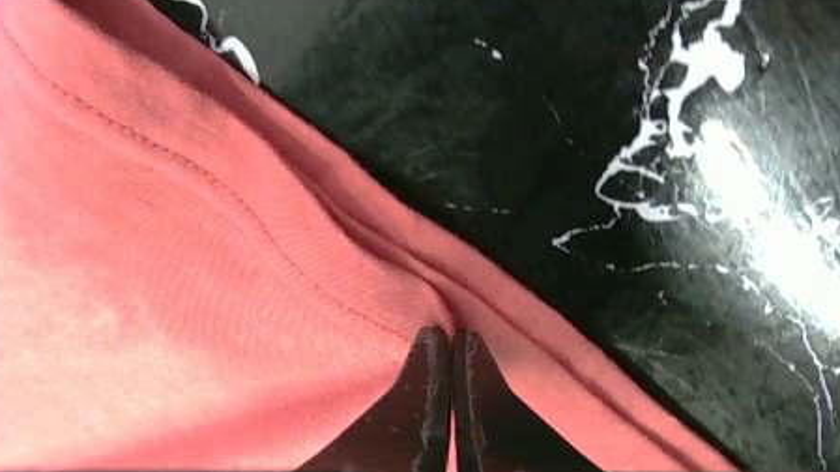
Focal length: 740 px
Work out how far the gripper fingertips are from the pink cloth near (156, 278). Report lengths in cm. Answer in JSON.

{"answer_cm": 6.4}

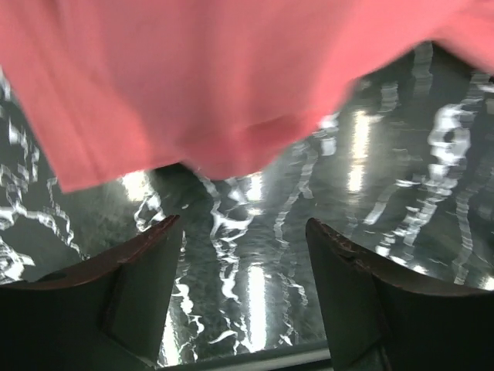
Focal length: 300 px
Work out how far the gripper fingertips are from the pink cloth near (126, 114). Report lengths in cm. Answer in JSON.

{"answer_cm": 8.7}

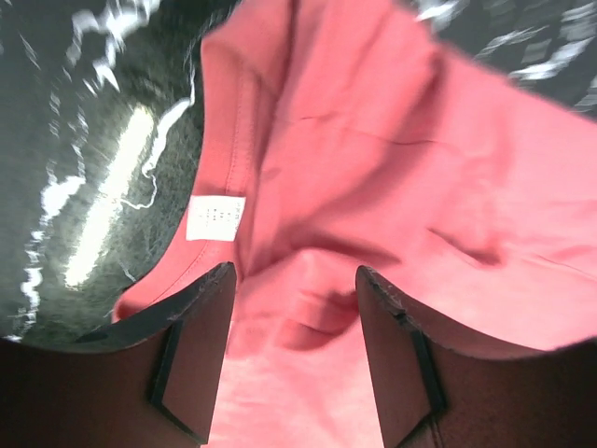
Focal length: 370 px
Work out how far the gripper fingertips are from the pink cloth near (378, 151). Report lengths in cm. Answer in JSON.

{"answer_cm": 10.1}

